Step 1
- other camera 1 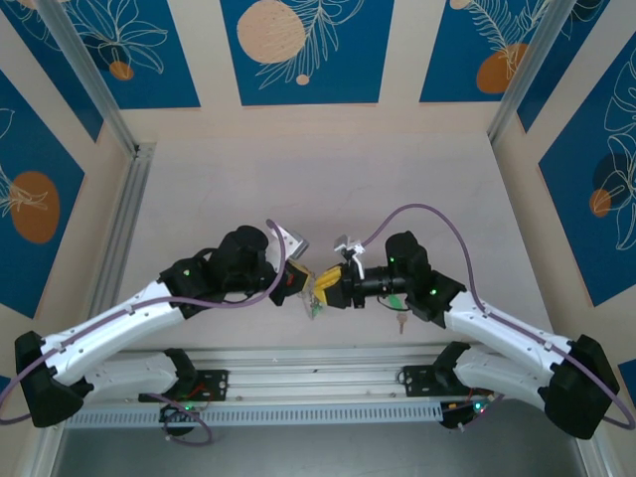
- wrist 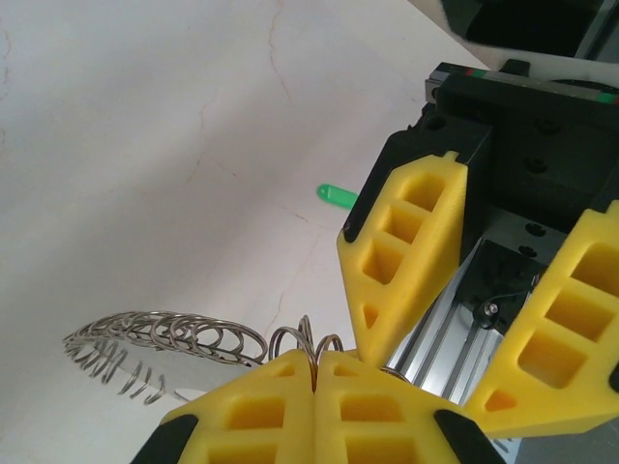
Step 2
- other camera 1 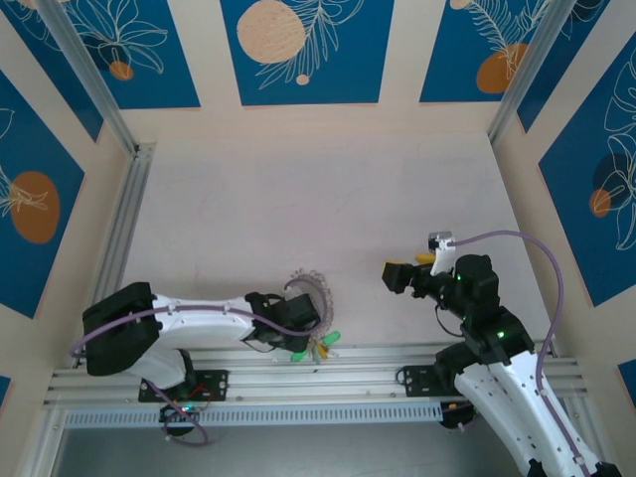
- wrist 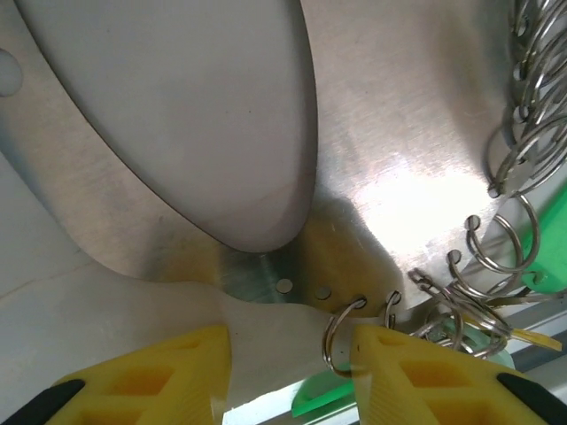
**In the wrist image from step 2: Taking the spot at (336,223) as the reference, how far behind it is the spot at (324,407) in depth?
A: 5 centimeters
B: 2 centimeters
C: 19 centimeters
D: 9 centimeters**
B

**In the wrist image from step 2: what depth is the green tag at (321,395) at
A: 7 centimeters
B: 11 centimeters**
B

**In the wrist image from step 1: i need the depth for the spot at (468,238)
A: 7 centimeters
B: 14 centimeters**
B

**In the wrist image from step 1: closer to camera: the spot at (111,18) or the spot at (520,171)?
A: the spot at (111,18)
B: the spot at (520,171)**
B

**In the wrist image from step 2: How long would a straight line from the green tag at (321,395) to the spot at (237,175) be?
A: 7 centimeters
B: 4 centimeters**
A

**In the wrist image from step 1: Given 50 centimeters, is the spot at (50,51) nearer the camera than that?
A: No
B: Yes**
B

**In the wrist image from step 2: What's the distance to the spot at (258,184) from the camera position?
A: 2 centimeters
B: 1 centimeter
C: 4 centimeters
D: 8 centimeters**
D

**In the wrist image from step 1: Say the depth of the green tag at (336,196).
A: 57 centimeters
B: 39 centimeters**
B

